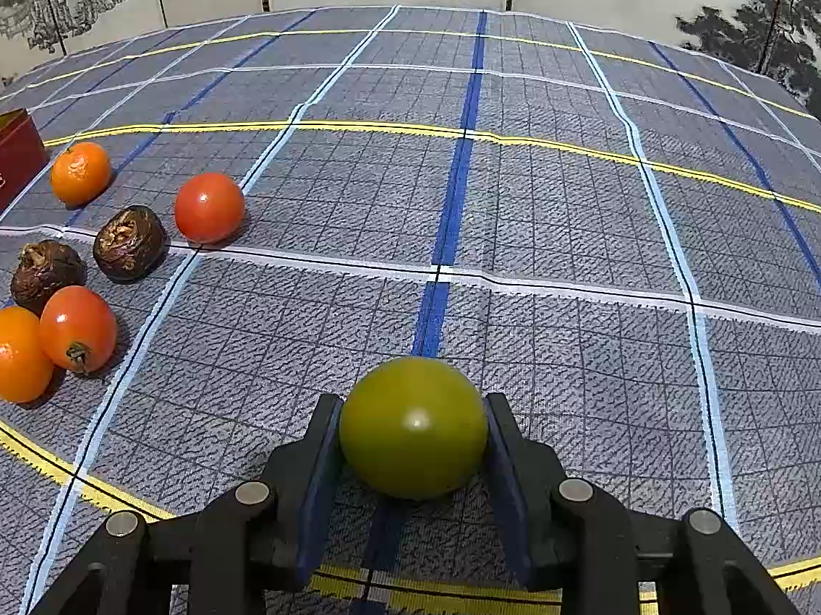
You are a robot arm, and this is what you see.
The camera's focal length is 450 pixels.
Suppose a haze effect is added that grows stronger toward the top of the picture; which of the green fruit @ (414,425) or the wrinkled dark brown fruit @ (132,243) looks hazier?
The wrinkled dark brown fruit.

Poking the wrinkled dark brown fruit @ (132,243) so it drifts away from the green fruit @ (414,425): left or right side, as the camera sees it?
Right.

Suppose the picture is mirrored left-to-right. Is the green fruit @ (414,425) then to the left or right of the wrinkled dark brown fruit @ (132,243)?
Left.

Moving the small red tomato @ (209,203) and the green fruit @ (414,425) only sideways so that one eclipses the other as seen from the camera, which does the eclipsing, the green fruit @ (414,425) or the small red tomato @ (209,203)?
The green fruit.

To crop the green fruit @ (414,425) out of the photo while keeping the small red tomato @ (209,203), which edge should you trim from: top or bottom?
Bottom.

